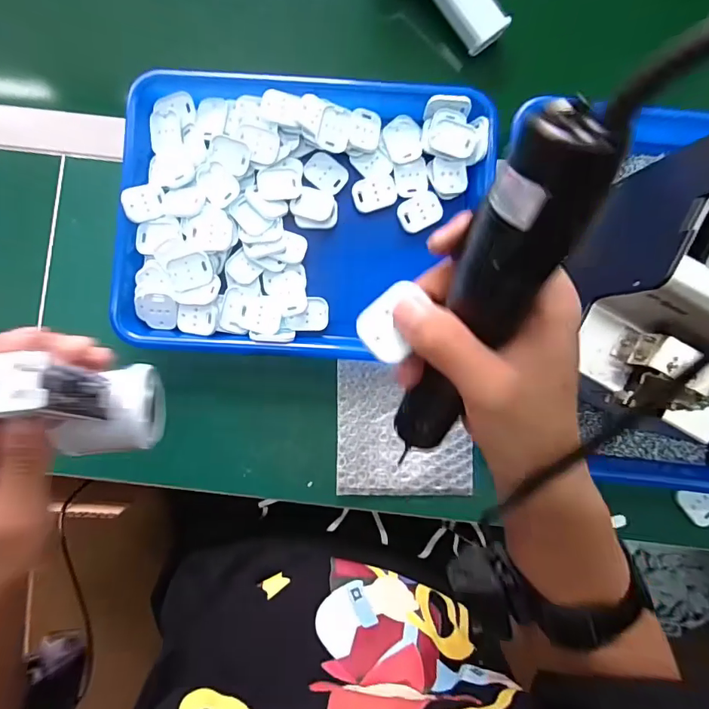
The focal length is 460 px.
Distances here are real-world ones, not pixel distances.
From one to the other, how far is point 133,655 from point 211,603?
0.13 m

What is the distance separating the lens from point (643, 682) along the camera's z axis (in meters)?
0.33

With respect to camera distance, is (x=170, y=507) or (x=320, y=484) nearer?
(x=320, y=484)

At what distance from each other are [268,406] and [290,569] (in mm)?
142

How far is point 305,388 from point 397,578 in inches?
7.25

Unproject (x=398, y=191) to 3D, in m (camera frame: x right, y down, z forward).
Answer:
(0.039, -0.153, 0.418)

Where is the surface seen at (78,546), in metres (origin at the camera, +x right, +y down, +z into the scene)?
(-0.276, 0.189, 0.442)

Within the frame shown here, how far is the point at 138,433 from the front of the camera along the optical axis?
29.6 centimetres

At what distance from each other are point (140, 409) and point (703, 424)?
40.1cm

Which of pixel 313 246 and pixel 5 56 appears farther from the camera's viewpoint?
pixel 5 56

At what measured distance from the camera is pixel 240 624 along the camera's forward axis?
1.252 feet

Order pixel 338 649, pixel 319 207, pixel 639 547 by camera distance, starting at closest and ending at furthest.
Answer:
pixel 338 649 → pixel 319 207 → pixel 639 547

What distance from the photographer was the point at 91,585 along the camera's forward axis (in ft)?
1.47

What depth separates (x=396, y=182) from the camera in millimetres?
418

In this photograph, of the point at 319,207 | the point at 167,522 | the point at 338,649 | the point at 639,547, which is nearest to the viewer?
the point at 338,649

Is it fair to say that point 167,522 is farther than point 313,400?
Yes

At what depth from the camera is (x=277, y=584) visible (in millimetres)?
404

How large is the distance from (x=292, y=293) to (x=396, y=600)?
0.903 ft

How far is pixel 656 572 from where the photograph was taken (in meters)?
1.06

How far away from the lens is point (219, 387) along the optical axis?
44.0cm

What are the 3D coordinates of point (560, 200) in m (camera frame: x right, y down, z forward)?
(0.077, -0.060, 0.179)

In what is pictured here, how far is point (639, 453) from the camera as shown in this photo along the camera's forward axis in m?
0.45

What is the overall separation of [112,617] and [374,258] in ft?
1.45
